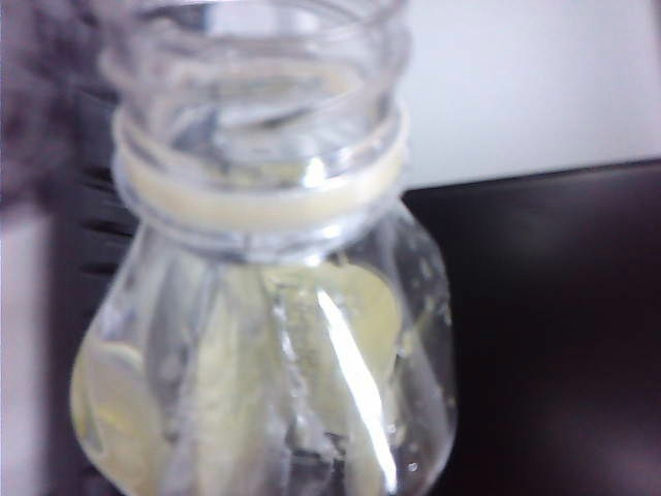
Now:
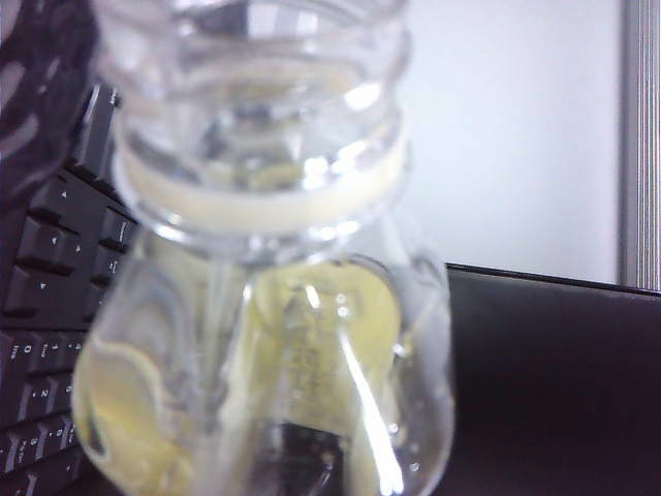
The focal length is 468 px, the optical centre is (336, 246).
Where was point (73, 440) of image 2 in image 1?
hidden
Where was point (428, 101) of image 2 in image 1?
[440, 31]
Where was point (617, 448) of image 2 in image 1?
out of view
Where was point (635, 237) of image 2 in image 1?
out of view
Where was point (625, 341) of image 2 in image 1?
out of view
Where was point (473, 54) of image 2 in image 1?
out of view
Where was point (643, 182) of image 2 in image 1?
out of view
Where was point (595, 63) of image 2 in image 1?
out of view
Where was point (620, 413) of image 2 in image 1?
out of view
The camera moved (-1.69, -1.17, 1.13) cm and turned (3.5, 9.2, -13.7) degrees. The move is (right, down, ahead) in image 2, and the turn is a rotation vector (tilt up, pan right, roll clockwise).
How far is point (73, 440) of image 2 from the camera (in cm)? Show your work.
Match in image 1: hidden, so can't triangulate
Estimated depth ~ 22.5 cm
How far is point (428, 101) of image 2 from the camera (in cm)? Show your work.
Match in image 1: (440, 31)
Lens distortion: small
With the camera's turn undone = (440, 31) rotated by (-3.5, -9.2, 13.7) degrees = (404, 90)
Disparity in x = 404 - 428 = -24 px
Pixels from centre = 404 - 336 = 68 px
Depth = (focal length * move right - pixels from centre * move ahead) / disparity = (468 * (-1.69) - 68 * 1.13) / (-24) = (-790.92 - 76.84) / (-24) = -867.76 / (-24) = 36.2 cm
